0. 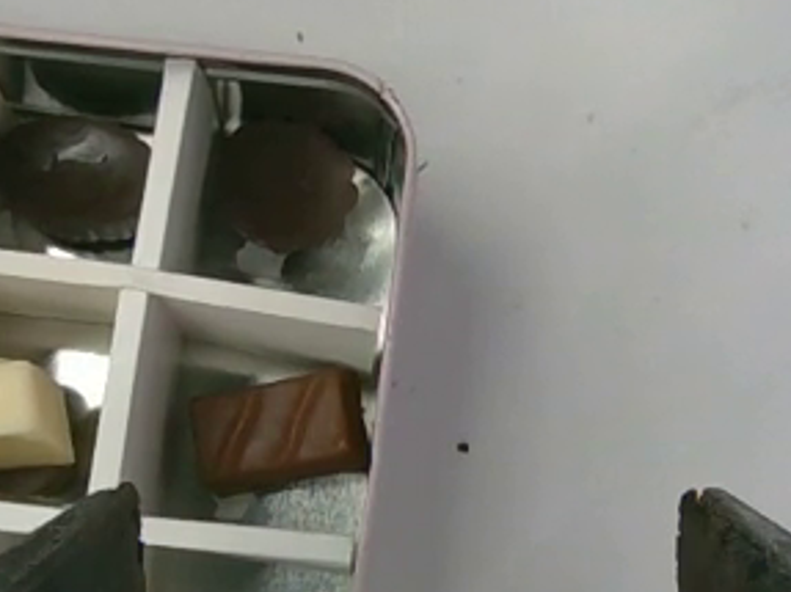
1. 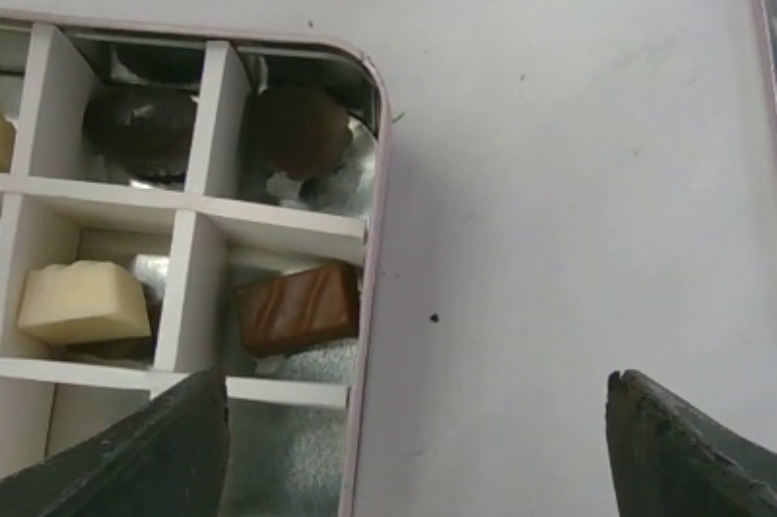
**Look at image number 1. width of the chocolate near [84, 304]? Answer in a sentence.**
The width across the chocolate near [84, 304] works out to 21 millimetres.

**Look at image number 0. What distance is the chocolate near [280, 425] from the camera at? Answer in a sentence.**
Relative to the camera, the chocolate near [280, 425] sits at a depth of 240 millimetres.

